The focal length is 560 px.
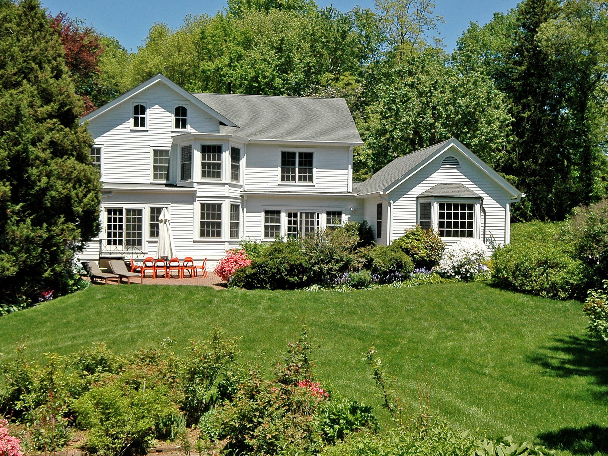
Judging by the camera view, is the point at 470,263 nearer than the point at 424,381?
No

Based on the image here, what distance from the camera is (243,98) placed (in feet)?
96.3

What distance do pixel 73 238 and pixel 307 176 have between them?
467 inches

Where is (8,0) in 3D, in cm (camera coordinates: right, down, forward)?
(-1197, -925, 2271)

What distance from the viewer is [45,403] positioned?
813 cm

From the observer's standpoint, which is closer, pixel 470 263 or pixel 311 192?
pixel 470 263

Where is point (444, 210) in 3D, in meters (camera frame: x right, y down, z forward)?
(5.76, -0.74, 23.12)

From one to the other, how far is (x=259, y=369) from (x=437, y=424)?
2781 millimetres

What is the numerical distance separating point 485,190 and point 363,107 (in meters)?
18.2

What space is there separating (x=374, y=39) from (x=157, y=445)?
39710 mm

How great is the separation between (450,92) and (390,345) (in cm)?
2308

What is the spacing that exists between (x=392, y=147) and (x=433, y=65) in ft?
19.8

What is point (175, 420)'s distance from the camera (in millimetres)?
8039

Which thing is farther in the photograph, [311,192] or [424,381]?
[311,192]

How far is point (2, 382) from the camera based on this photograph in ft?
36.6

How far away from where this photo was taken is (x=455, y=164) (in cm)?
2342

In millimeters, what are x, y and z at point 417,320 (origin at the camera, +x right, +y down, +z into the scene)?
(3103, 2507, 15437)

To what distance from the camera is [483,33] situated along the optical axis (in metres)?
50.7

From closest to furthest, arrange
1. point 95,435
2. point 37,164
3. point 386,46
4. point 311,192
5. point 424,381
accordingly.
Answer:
point 95,435 < point 424,381 < point 37,164 < point 311,192 < point 386,46

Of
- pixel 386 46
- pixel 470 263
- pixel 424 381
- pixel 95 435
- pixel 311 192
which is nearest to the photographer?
pixel 95 435

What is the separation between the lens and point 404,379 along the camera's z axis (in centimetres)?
1082

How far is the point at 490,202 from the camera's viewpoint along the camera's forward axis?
77.1 feet

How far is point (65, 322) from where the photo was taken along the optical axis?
15.1 metres
